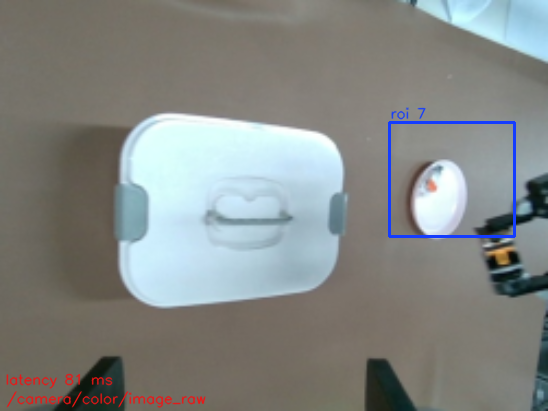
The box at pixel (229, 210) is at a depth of 0.540 m.
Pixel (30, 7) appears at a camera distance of 0.538 m.
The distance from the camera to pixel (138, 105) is 0.617 m.
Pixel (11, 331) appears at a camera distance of 0.553 m.
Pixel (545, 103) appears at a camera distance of 1.184 m.
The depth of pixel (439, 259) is 1.011 m.
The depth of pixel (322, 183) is 0.610 m.
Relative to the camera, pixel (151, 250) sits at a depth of 0.489 m.
